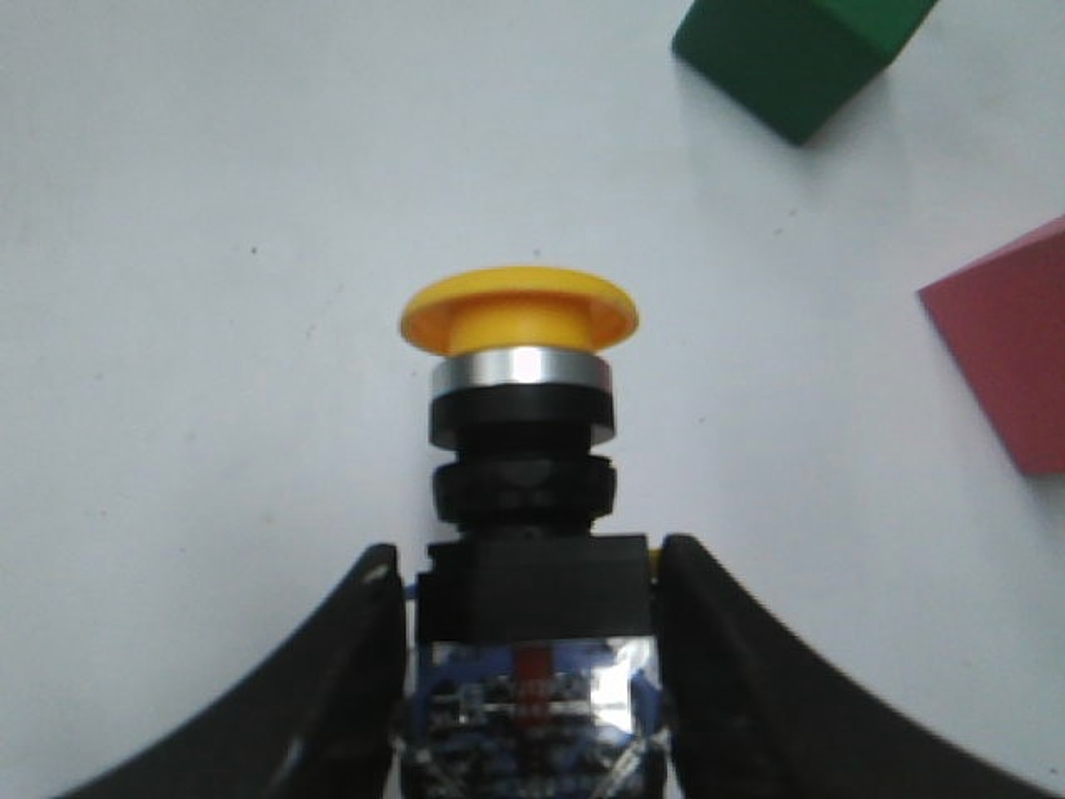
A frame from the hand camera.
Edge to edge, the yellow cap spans 1 cm.
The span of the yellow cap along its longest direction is 3 cm.
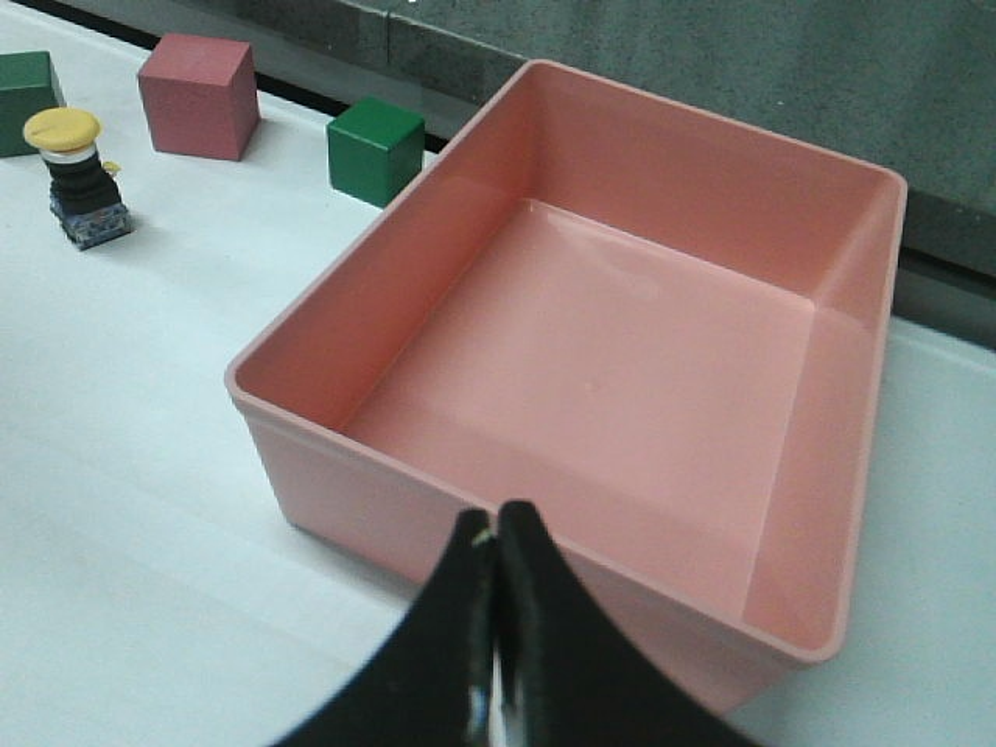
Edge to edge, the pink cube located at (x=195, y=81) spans 8 cm.
